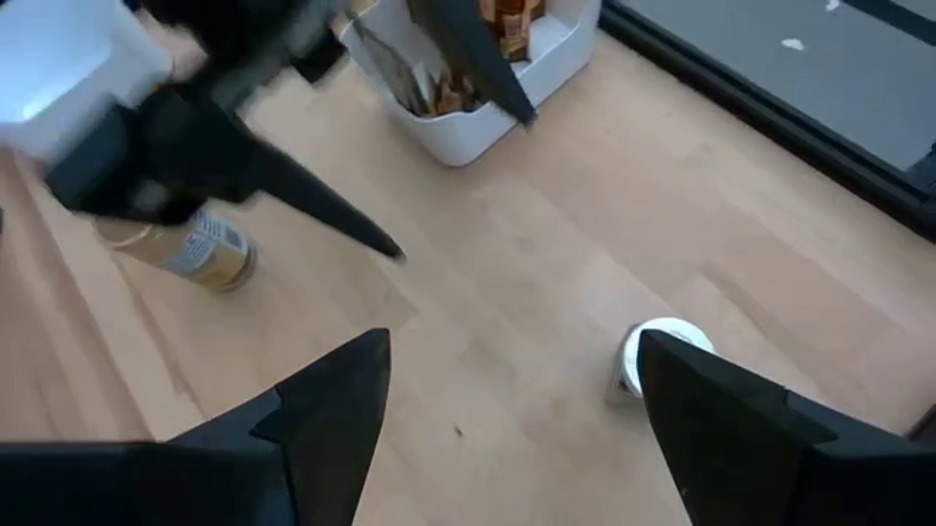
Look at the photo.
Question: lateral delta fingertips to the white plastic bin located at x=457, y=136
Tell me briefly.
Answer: Something like 2.1 cm left.

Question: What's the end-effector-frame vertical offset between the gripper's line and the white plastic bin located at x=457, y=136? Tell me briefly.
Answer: Estimate: 2.0 cm up.

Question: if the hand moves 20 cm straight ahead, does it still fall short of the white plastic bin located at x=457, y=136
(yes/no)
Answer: Yes.

